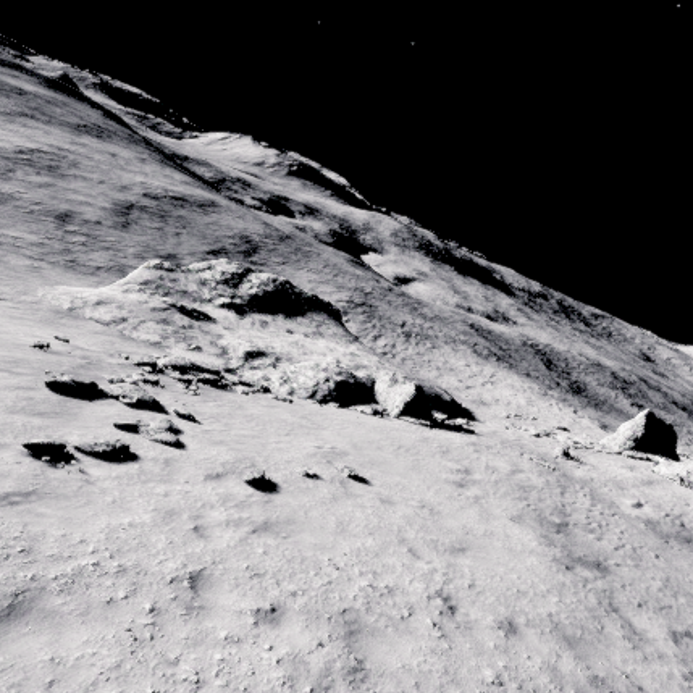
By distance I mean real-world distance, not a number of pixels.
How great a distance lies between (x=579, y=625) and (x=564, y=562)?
2726 millimetres

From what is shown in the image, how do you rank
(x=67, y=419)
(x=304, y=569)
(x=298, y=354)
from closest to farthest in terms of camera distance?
(x=304, y=569) → (x=67, y=419) → (x=298, y=354)

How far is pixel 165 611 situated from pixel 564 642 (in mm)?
6469

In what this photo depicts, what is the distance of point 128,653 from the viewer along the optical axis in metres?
5.11

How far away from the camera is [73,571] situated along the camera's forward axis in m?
6.03

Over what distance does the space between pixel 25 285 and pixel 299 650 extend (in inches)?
1174

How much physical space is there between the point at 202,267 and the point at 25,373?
33.7m

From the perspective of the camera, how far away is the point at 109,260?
154 ft

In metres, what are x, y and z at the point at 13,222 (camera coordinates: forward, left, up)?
(44.65, 30.22, 11.24)

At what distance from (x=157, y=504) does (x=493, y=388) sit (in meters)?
50.0

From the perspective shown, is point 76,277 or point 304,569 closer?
point 304,569

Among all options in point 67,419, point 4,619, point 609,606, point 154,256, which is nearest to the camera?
point 4,619

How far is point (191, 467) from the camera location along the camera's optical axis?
412 inches

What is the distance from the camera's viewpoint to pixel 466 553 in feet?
34.6

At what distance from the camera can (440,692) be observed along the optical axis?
6.28m

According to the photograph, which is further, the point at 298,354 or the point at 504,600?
the point at 298,354

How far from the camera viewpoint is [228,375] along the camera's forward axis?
25.2 meters

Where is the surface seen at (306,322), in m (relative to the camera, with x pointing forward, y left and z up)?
(44.13, 3.61, 1.99)

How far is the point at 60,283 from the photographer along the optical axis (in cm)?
3302

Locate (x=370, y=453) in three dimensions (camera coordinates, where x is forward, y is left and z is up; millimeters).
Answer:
(15736, -679, -3269)

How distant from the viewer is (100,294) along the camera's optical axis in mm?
29512

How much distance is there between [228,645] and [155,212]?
7639cm

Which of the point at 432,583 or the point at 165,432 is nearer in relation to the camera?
the point at 432,583
